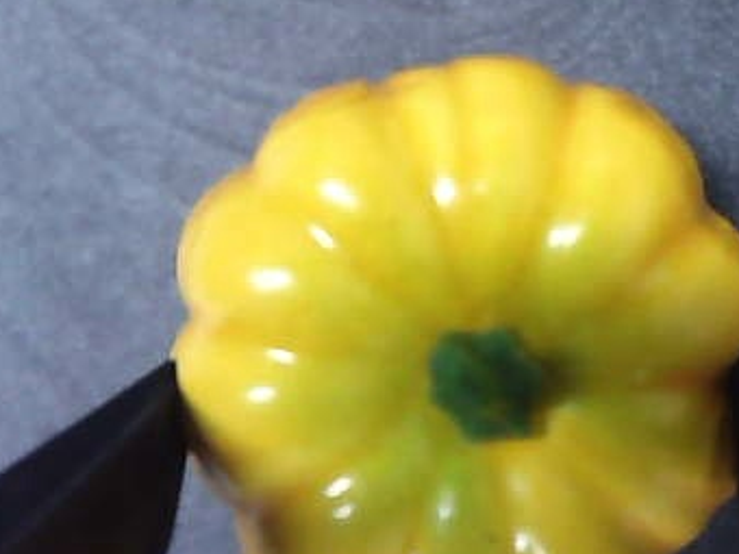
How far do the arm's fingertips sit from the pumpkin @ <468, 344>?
about 1.6 centimeters
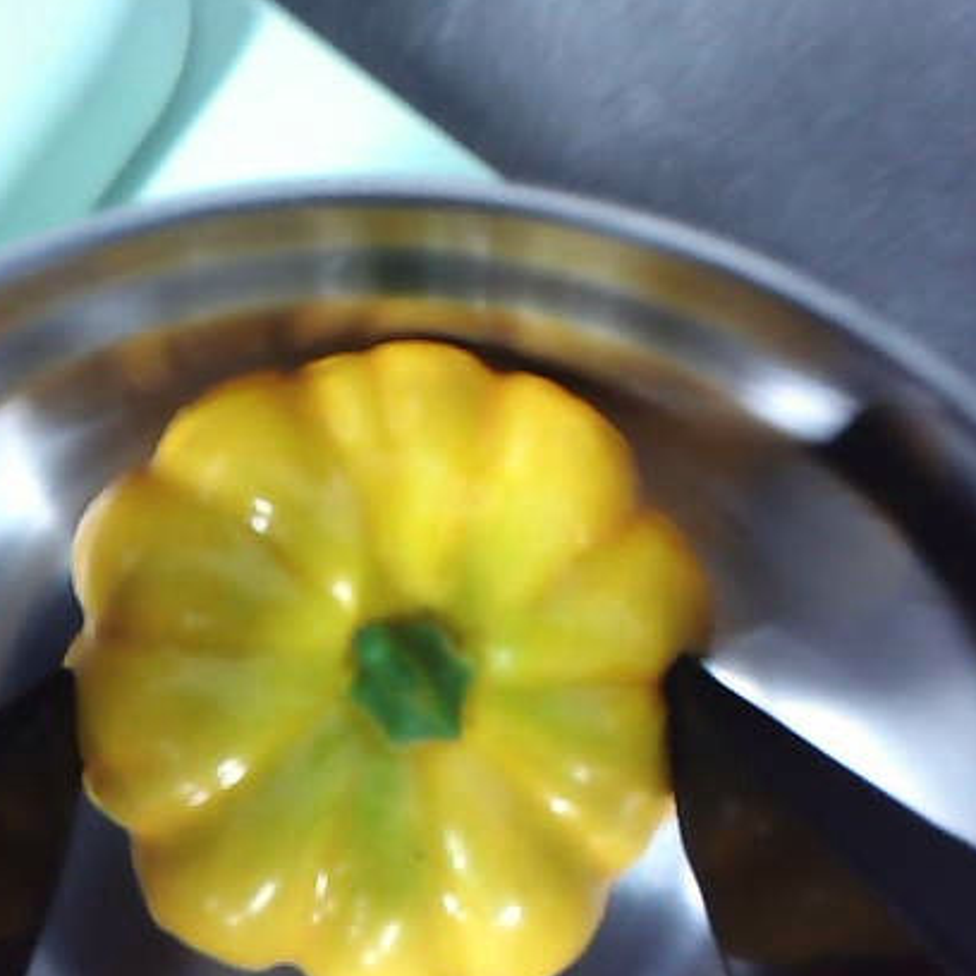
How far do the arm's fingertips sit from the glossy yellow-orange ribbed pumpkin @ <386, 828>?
about 1.4 centimeters
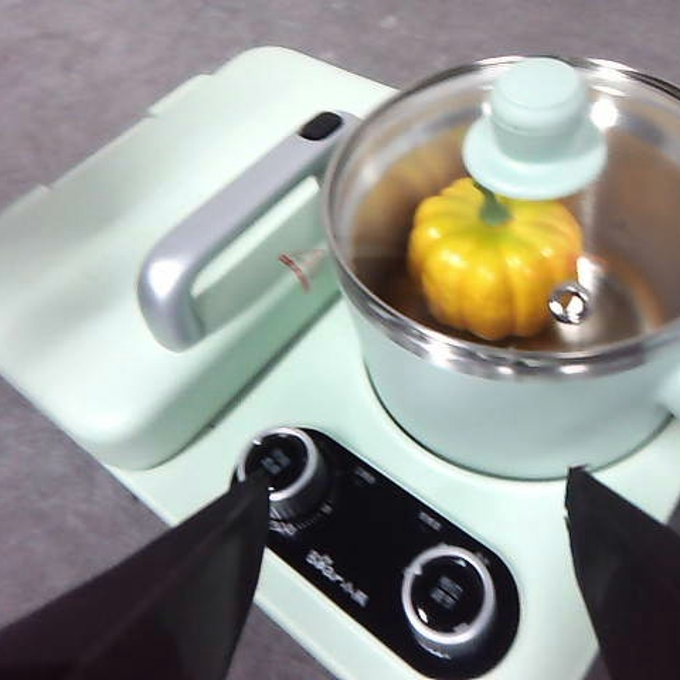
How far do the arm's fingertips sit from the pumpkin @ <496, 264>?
about 16.6 centimeters
